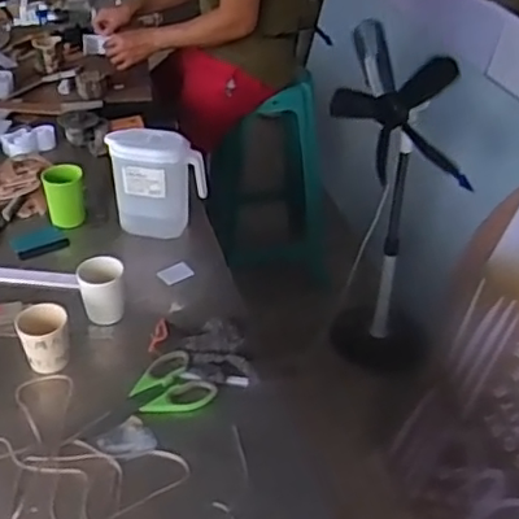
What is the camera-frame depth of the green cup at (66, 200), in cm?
140.3
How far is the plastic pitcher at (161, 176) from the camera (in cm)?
131.8
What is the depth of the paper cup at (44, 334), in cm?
108.0
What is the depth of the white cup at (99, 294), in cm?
115.8
